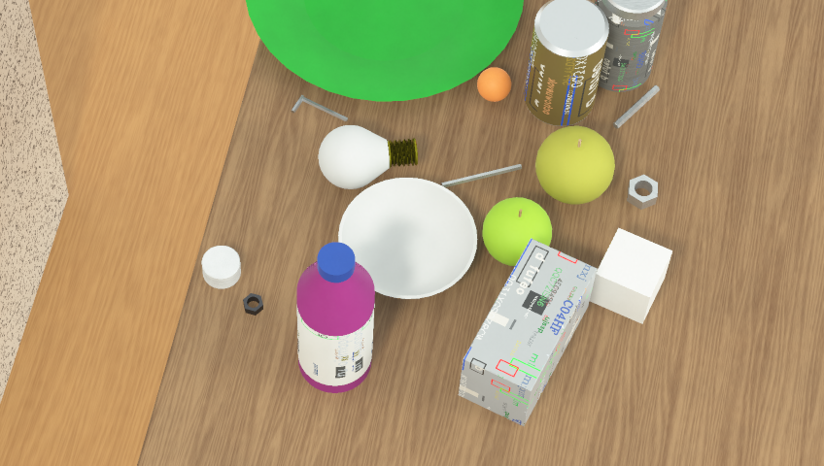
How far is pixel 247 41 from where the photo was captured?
2.978 meters

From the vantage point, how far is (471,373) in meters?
1.798

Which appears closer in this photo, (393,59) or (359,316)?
(359,316)

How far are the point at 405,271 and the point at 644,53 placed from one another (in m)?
0.298

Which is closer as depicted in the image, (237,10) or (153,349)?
(153,349)

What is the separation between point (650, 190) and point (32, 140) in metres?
0.943

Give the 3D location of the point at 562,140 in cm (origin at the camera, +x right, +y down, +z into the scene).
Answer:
(13.3, -8.2, 190.3)

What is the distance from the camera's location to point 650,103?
2001mm

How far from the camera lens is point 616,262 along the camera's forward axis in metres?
1.858

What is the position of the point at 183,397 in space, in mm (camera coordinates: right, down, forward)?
(-196, 141, 1837)

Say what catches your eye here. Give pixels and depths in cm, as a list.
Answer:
- bulb (361, 155): 190.0 cm
- ball (494, 84): 197.0 cm

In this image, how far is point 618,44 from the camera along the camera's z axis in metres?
1.932

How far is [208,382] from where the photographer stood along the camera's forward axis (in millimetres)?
1844

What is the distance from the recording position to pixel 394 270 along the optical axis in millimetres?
1900

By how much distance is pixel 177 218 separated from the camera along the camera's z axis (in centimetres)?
283.6

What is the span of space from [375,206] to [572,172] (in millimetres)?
179

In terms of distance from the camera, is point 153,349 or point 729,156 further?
point 153,349

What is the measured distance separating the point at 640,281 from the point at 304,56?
38.9 centimetres
